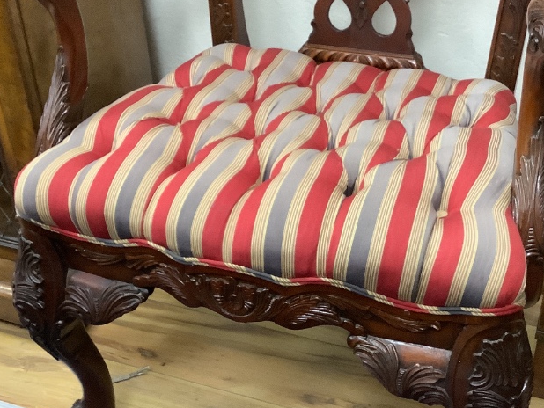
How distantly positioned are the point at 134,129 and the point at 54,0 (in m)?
0.18

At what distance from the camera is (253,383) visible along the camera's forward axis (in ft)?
3.80

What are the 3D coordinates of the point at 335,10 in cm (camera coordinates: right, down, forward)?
(13, -39, 140)

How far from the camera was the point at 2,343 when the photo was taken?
1278mm

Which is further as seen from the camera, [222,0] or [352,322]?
[222,0]

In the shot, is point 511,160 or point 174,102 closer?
point 511,160

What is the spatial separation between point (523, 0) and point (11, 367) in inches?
41.2

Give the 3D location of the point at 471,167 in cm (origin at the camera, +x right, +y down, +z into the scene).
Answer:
(22, -4, 74)

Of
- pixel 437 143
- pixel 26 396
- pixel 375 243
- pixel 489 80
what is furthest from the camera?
pixel 26 396

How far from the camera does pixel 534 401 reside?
3.60 feet

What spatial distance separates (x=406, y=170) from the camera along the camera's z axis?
738 mm

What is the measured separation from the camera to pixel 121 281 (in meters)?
0.83

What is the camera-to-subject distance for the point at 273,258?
68cm

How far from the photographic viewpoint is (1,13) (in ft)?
3.50

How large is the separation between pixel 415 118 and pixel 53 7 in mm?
463

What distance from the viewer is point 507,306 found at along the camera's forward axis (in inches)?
24.7

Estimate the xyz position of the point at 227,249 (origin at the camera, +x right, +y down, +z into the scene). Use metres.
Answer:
(-0.05, 0.05, 0.70)

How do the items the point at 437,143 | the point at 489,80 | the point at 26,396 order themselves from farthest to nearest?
the point at 26,396 > the point at 489,80 > the point at 437,143

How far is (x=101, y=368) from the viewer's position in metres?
0.99

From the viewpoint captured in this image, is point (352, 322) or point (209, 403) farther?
point (209, 403)

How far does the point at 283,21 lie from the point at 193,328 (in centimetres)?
66

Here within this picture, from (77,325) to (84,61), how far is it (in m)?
0.35

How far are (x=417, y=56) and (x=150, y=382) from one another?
2.33 ft
